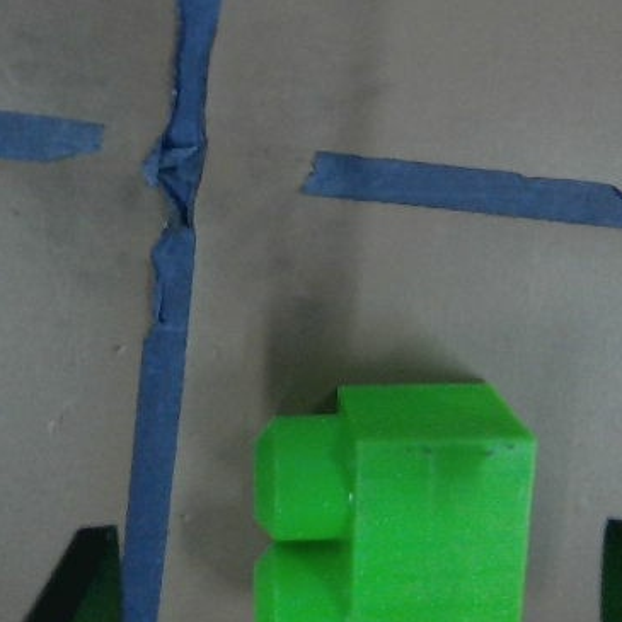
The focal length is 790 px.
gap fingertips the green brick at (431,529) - 0.016 meters
